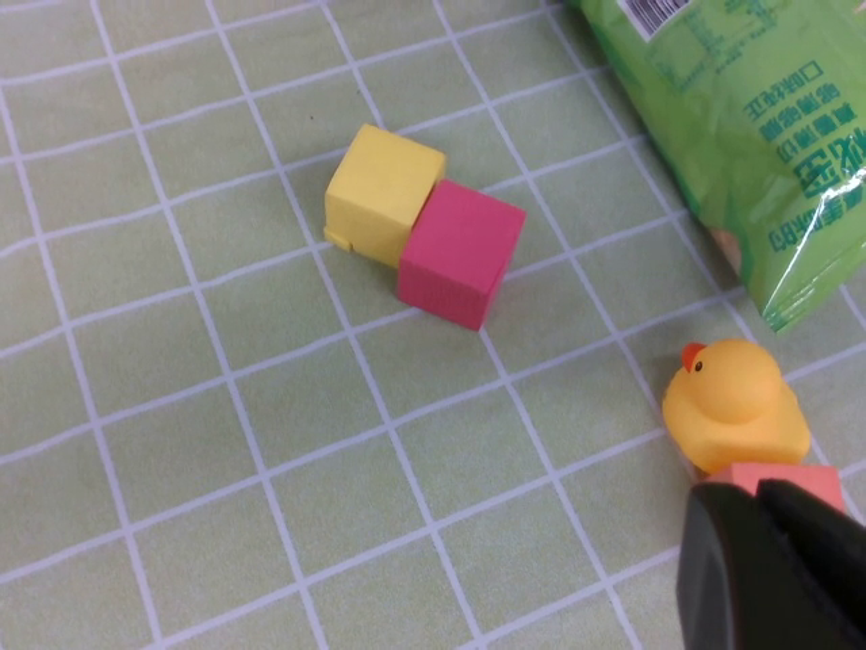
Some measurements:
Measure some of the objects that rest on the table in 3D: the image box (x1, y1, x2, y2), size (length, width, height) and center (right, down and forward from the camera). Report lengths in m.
1. yellow block: [325, 125, 447, 268], [0.037, 0.037, 0.038], [-0.019, -0.048, 0.329] m

